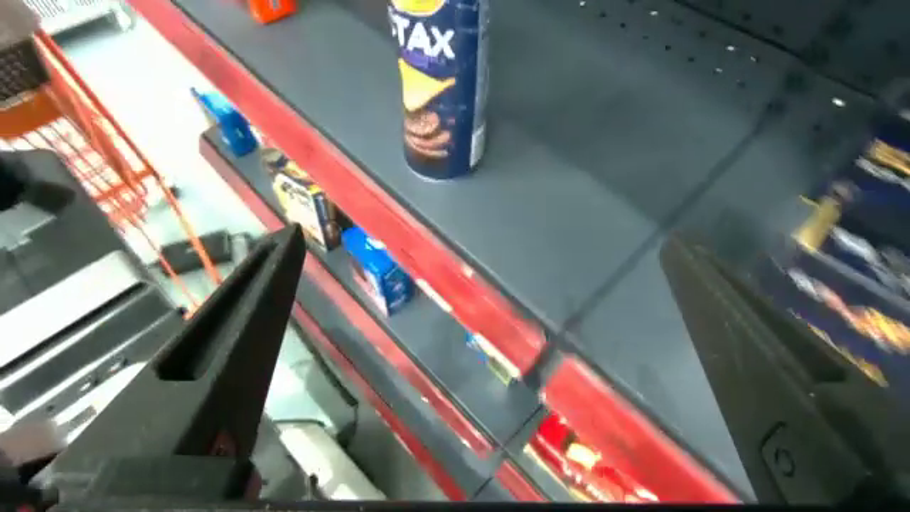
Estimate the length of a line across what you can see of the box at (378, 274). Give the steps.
Real span: about 15.0 cm
Edges: (344, 232), (403, 304)
Span in pixels = sqrt((403 - 344)^2 + (304 - 232)^2) = 93 px
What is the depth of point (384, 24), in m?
0.491
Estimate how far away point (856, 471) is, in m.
0.063
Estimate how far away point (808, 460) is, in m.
0.072
